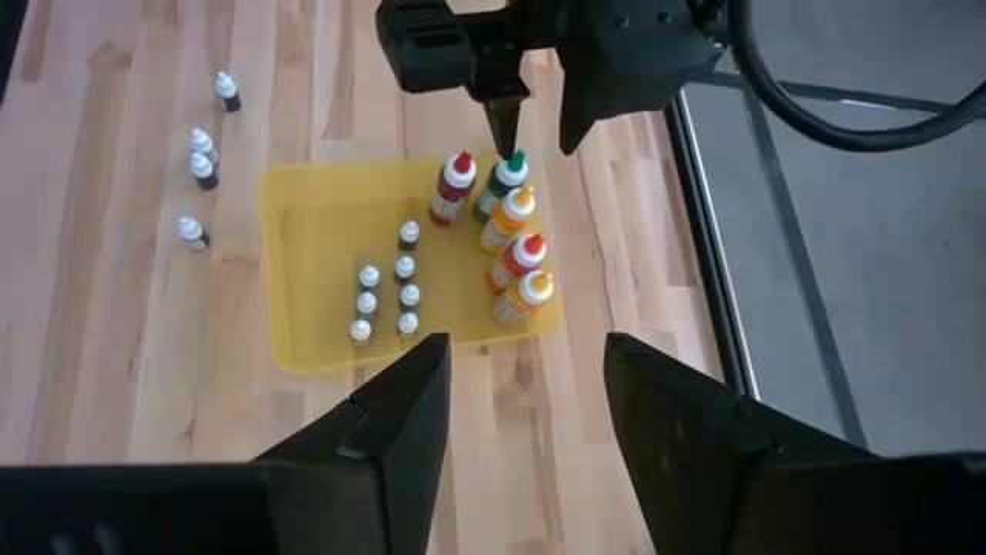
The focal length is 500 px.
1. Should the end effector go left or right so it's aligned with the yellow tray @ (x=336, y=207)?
left
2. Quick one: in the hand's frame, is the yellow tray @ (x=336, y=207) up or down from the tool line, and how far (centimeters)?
down 6.1
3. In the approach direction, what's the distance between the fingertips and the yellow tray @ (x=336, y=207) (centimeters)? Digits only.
41.3
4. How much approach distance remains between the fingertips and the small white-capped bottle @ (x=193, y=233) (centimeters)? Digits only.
33.0
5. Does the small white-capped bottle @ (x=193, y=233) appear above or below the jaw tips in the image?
Above
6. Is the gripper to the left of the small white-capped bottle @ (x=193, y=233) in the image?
No
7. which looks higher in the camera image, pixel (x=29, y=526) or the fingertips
The fingertips
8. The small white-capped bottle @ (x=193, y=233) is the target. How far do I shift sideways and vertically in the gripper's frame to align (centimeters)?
left 27.4, then down 6.5
